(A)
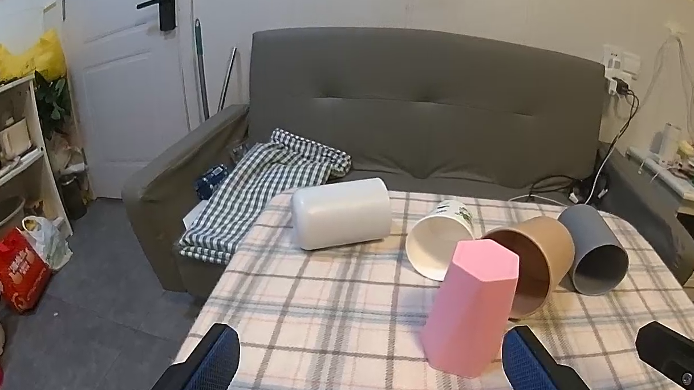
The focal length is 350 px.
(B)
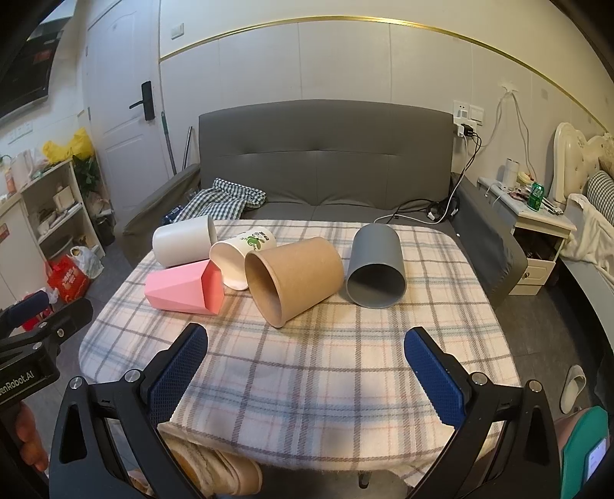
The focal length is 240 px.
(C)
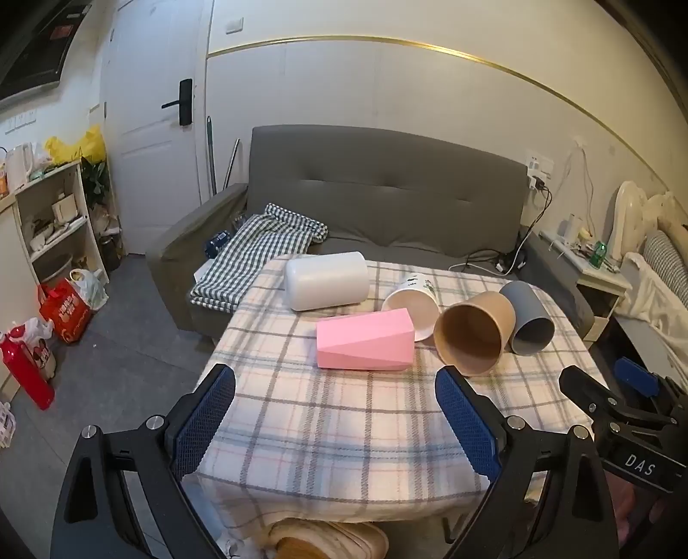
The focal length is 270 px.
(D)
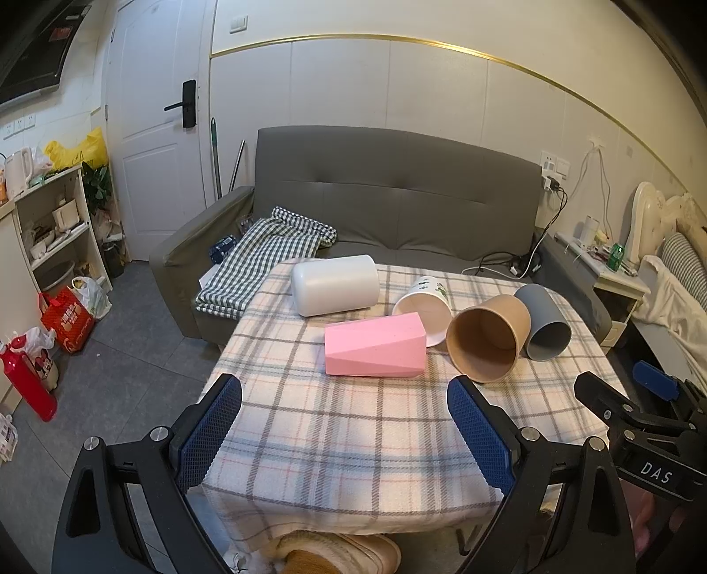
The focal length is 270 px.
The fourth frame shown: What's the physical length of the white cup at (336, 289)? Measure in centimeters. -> About 10.7 cm
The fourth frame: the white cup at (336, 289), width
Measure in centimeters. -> About 6.7 cm
